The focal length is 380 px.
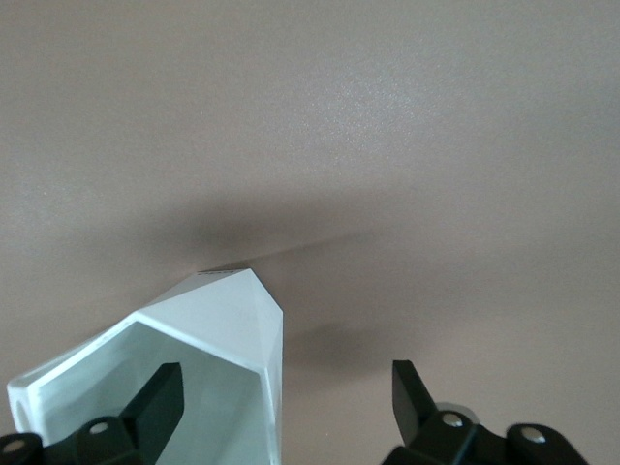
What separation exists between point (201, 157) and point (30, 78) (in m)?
0.095

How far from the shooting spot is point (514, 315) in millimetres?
214

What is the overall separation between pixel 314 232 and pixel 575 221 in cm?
14.3

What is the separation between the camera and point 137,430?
0.113m

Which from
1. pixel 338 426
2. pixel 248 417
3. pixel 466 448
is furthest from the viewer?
pixel 338 426

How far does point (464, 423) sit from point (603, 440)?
20.0 cm

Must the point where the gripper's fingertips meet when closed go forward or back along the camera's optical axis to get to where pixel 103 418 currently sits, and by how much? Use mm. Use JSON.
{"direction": "back", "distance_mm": 55}

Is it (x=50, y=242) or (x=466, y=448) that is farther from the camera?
(x=50, y=242)

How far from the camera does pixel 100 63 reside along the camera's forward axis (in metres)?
0.190

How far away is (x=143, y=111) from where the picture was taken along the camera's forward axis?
0.637 ft

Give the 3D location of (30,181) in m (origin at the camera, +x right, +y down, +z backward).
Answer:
(-0.153, -0.029, -0.202)

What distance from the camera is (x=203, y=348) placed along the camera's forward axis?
0.430 ft

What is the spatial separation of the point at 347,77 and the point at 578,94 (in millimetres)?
119

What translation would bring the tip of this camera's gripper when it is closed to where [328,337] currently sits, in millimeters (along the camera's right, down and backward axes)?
(20, 1, -55)

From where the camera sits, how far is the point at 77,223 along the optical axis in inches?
8.13

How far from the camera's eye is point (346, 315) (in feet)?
0.708

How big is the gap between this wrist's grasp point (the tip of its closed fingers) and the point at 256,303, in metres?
0.034

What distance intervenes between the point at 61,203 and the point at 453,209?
0.215m

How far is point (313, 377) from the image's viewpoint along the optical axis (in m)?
0.223

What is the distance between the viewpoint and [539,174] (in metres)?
0.199

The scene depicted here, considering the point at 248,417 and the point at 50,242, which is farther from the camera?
the point at 50,242

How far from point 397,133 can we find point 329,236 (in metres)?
0.065

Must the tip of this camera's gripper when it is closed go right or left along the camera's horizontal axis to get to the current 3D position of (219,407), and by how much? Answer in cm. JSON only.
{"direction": "left", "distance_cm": 3.8}

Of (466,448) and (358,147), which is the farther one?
(358,147)

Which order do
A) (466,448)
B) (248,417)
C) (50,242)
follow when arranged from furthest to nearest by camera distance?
(50,242) > (248,417) > (466,448)

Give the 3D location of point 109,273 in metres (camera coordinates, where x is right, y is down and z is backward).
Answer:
(-0.115, 0.023, -0.212)

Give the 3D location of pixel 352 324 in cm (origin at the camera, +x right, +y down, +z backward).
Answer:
(2.3, 5.2, -21.7)
